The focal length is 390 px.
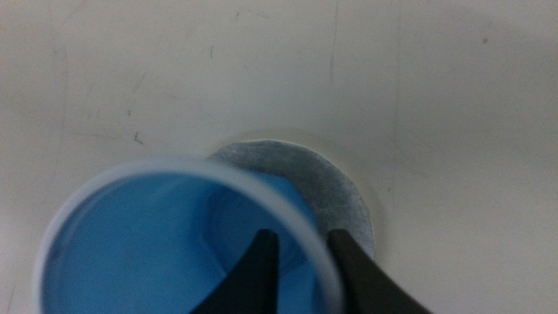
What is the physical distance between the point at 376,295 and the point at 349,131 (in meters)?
0.082

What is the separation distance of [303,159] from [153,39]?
79 millimetres

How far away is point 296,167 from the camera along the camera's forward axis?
5.97 inches

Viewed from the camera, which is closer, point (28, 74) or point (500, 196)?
point (500, 196)

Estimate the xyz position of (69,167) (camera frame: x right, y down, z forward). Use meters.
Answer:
(-0.086, 0.004, 0.168)

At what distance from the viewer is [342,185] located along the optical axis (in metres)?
0.149

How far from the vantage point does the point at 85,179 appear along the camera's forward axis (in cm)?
16.7

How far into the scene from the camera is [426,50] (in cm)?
14.7

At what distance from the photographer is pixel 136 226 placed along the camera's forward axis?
0.515ft

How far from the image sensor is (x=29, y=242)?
172 mm

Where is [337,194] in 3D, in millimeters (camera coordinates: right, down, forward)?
(25, 13, 149)

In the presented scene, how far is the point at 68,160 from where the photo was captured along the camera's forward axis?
0.551ft

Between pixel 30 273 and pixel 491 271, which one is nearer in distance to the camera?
pixel 491 271

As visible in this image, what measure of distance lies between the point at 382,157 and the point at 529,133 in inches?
2.07

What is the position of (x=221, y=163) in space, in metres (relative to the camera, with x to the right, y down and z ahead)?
(-0.020, 0.002, 0.156)

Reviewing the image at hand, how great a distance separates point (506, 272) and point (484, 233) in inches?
0.65

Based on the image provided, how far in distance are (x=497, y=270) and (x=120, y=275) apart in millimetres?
143

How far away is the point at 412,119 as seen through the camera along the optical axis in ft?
0.488

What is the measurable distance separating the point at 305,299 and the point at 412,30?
0.108m

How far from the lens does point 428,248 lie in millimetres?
149
